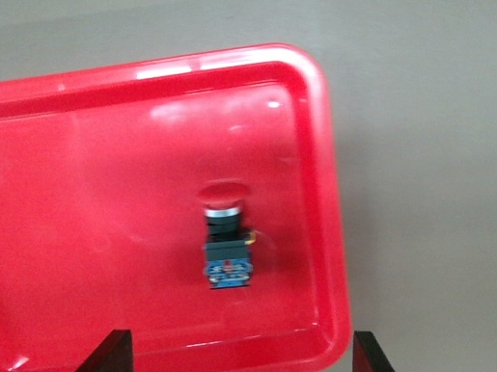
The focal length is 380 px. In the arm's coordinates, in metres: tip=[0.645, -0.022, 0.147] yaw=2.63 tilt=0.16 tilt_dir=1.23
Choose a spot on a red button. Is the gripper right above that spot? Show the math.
Red button: at (228, 243)
Going straight down, the gripper lands at: (248, 238)
Gap right in the image ≈ -0.017 m
Gap up in the image ≈ -0.001 m
Image right, in the arm's axes = (cos(yaw), sin(yaw)) = (cos(2.63), sin(2.63)) = (-0.872, 0.490)
Image up, in the arm's axes = (-sin(yaw), cos(yaw)) = (-0.490, -0.872)
Move = gap right × image right + gap up × image up = -0.017 × (-0.872, 0.490) + (-0.001) × (-0.490, -0.872) = (0.015, -0.007) m
New position = tip + move = (0.645, -0.022) + (0.015, -0.007) = (0.660, -0.029) m
Distance to move = √(0.015² + (-0.007)²) = 0.017 m
Lined up (within 0.02 m)? 0.017 < 0.02, so yes
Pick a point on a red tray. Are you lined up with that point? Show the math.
Red tray: at (71, 155)
Going straight down, the gripper lands at: (248, 238)
Gap right in the image ≈ -0.137 m
Gap up in the image ≈ 0.065 m
Image right, in the arm's axes = (cos(yaw), sin(yaw)) = (cos(2.63), sin(2.63)) = (-0.872, 0.490)
Image up, in the arm's axes = (-sin(yaw), cos(yaw)) = (-0.490, -0.872)
Move = gap right × image right + gap up × image up = -0.137 × (-0.872, 0.490) + 0.065 × (-0.490, -0.872) = (0.088, -0.124) m
New position = tip + move = (0.645, -0.022) + (0.088, -0.124) = (0.733, -0.146) m
Distance to move = √(0.088² + (-0.124)²) = 0.152 m
Lined up (within 0.02 m)? 0.152 ≥ 0.02, so no
